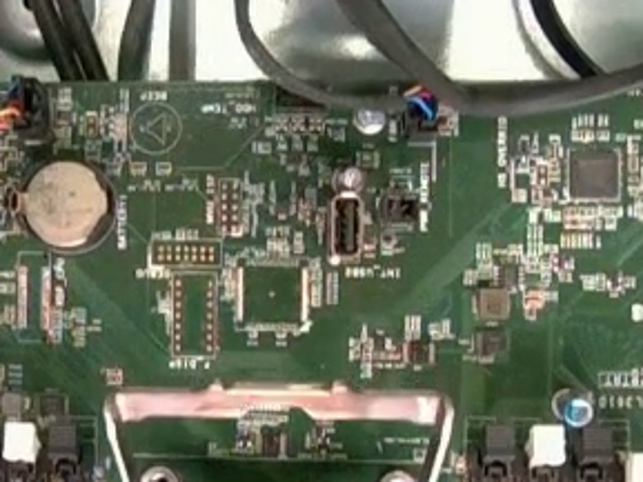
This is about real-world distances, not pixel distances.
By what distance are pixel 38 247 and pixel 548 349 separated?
0.122 metres

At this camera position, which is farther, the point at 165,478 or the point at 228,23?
the point at 228,23

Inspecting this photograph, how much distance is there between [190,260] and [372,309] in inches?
1.74

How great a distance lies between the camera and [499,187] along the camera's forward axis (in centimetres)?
21.1

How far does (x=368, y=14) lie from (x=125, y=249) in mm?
84

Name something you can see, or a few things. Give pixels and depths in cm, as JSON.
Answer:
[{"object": "green motherboard", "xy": [245, 214], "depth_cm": 20.8}]

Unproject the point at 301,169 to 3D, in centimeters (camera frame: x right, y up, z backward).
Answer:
(-0.5, 1.7, -21.0)

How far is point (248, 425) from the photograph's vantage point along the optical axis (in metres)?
0.205

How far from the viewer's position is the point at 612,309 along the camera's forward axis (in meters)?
0.211

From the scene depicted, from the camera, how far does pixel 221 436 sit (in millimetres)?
204

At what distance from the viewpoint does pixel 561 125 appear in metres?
0.213

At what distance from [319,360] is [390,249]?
1.21 inches

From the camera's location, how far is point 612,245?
212 mm

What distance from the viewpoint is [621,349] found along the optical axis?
210 mm

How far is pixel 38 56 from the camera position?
225 mm

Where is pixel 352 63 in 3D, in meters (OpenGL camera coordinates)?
(0.007, 0.044, -0.225)

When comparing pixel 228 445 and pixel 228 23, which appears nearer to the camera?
pixel 228 445
